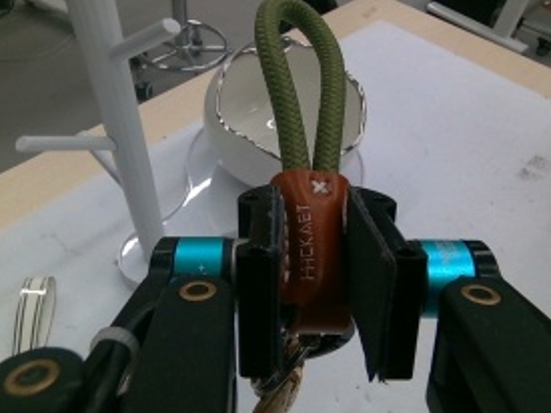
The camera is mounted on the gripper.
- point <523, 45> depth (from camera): 1.912 meters
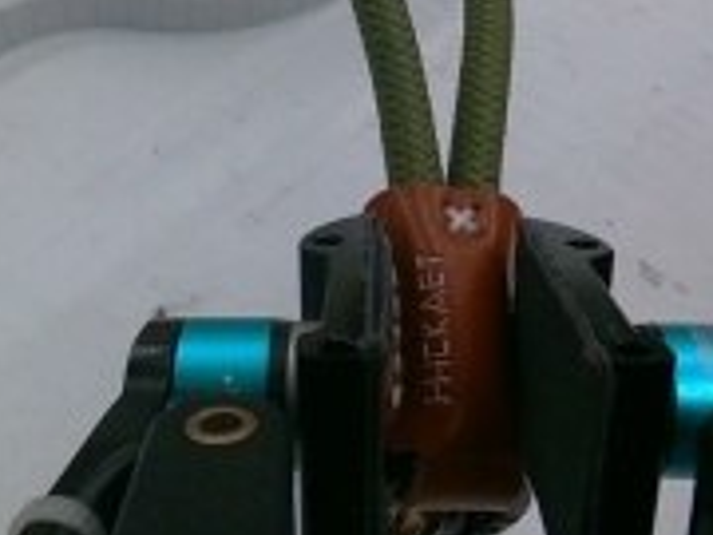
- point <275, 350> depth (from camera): 0.087 meters
